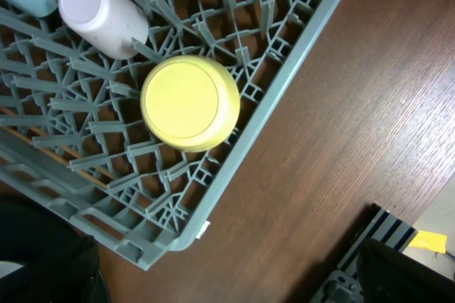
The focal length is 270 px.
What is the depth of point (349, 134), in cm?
36.8
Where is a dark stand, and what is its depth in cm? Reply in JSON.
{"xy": [381, 252], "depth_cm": 8.1}
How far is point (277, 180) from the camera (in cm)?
38.7
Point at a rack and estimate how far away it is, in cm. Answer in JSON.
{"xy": [128, 209], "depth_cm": 39.6}
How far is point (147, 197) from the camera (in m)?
0.396
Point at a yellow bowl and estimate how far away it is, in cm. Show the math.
Pixel: (190, 103)
Edges: (140, 104), (240, 104)
Apparent size = 240 - 140 = 100 px
Actual size ≈ 11.3 cm
Depth = focal length × actual size / apparent size = 270 × 11.3 / 100 = 30.5 cm
